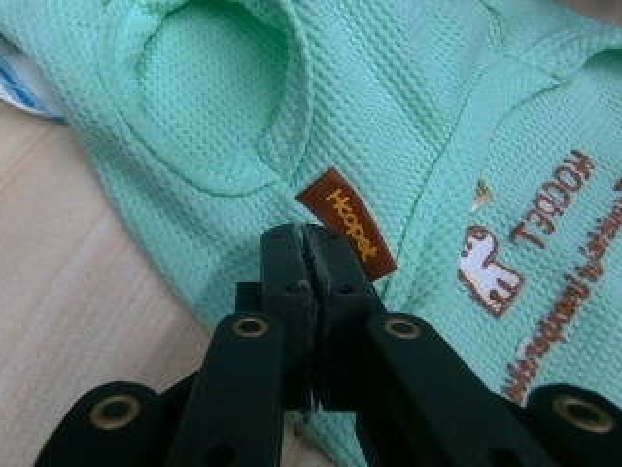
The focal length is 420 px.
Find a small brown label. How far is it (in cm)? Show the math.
Pixel: (329, 197)
Edge pixels: (315, 182), (392, 270)
Apparent size = √((392 - 315)² + (270 - 182)²) = 117 px
Physical size ≈ 2.7 cm
Depth = focal length × physical size / apparent size = 420 × 2.7 / 117 = 9.7 cm
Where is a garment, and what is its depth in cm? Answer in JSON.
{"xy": [230, 96], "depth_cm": 11.6}
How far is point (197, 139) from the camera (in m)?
0.12
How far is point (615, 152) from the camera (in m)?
0.14
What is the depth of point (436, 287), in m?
0.12
